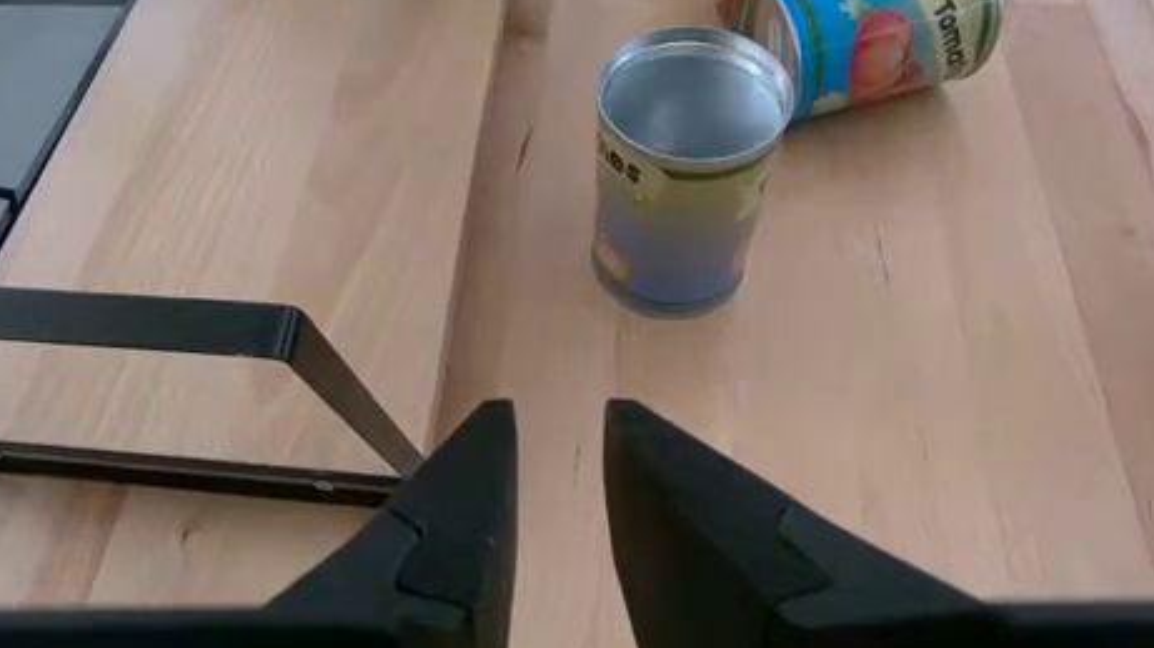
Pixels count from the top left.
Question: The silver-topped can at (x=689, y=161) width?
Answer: Something like 6.0 centimeters.

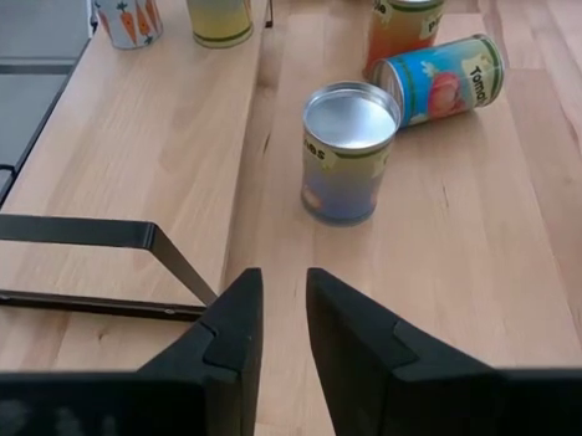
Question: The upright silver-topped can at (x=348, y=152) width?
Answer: Something like 6.0 centimeters.

